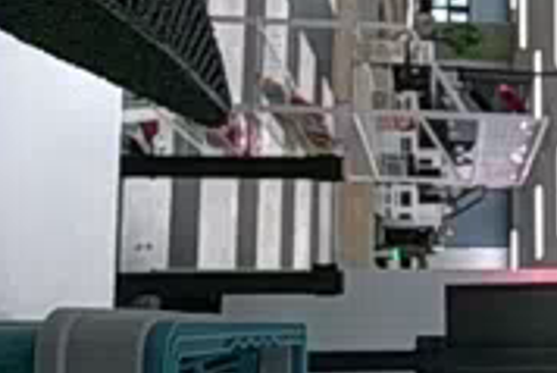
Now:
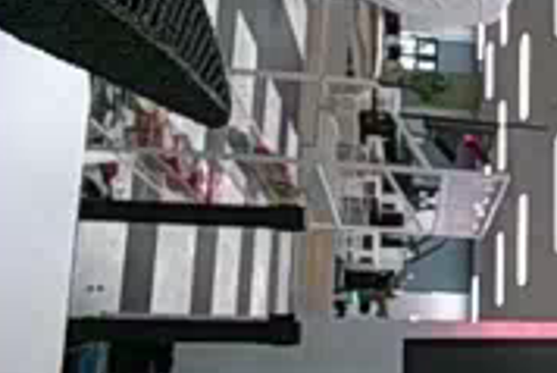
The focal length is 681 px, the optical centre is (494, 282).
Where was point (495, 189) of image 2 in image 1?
[533, 134]
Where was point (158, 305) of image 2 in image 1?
[204, 262]
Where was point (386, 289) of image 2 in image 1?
[426, 246]
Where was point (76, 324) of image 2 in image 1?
[126, 279]
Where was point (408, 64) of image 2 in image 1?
[440, 16]
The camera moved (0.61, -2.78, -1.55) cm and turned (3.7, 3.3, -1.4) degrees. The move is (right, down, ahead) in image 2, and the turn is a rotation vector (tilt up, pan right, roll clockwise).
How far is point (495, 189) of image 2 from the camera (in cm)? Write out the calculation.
Same point in image 1: (533, 134)
Lens distortion: small
Corrected for the turn = (533, 134) rotated by (-3.7, -3.3, 1.4) degrees = (497, 180)
Shift in y = 180 − 189 = -9 px, too small to triangulate
Estimated depth ≈ 207.7 cm
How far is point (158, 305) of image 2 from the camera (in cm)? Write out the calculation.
Same point in image 1: (204, 262)
Lens distortion: small
Corrected for the turn = (204, 262) rotated by (-3.7, -3.3, 1.4) degrees = (157, 298)
Shift in y = 298 − 305 = -7 px, too small to triangulate
Estimated depth ≈ 294.3 cm
